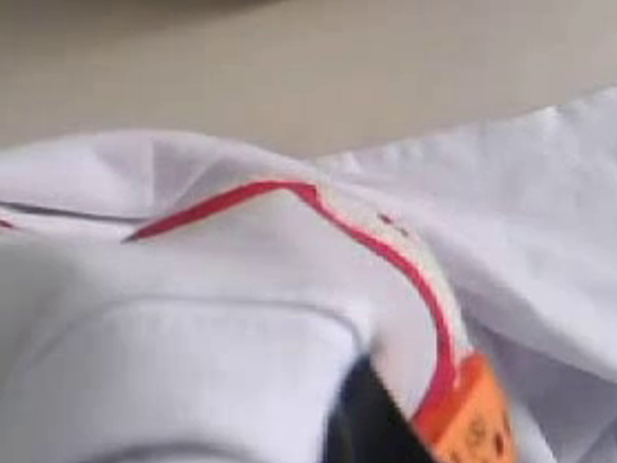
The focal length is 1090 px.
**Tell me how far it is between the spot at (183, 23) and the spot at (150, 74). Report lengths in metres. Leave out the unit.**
0.029

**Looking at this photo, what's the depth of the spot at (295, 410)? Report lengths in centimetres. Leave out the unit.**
9.9

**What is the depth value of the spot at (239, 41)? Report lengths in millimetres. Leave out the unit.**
463

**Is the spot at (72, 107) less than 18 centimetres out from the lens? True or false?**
False.

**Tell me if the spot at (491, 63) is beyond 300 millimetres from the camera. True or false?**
True.

